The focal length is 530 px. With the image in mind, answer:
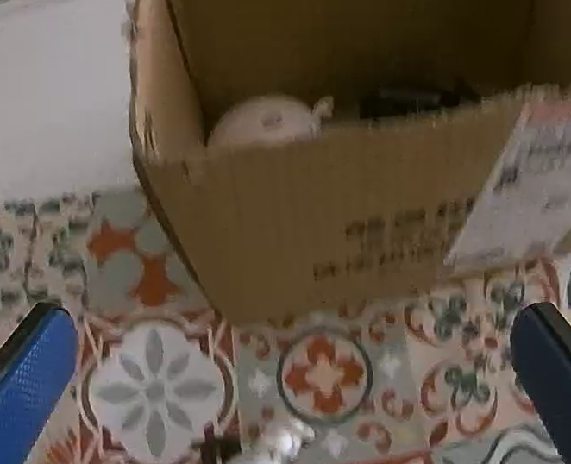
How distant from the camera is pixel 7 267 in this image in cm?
32.9

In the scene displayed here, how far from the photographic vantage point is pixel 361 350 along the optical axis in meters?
0.282

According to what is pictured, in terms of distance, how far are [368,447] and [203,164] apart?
0.566ft

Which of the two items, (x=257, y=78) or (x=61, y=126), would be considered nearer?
(x=257, y=78)

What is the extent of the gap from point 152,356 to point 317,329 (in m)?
0.095

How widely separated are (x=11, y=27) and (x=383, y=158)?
0.483 metres

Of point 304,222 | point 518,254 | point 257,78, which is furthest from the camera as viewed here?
point 257,78

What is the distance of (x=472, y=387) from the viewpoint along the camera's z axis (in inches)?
10.34

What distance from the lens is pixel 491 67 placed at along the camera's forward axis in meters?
0.340

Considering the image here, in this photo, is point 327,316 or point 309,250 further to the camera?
point 327,316

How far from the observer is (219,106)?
34.0 cm

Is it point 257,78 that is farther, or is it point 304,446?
point 257,78

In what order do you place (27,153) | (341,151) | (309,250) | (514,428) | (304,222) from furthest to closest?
(27,153) → (514,428) → (309,250) → (304,222) → (341,151)

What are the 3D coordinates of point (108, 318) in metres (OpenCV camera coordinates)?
(-0.106, 0.054, 0.305)

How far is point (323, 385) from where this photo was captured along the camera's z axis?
274mm

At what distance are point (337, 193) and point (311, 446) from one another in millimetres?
141

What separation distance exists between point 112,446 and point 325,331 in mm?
135

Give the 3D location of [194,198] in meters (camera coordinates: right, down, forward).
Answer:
(-0.032, -0.011, 0.185)

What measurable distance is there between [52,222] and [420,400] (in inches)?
10.37

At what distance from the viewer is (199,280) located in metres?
0.243

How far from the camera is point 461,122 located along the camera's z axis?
16.5 cm

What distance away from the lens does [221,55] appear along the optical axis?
1.001 ft

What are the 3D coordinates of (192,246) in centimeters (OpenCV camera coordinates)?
(-3.8, 0.6, 21.4)
